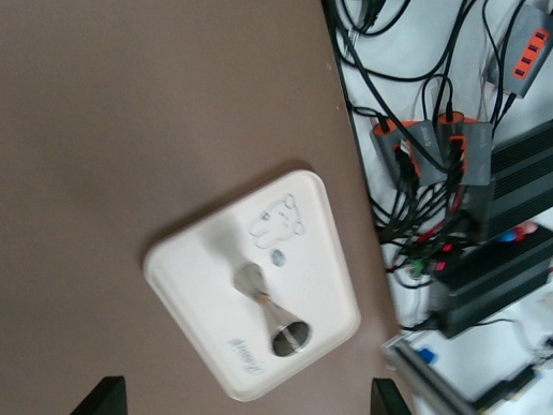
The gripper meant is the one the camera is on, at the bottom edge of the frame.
### Where does the shiny metal jigger sit, left or right, with respect to the gripper?
right

### Estimate the camera's range to the shiny metal jigger. (in cm)
42

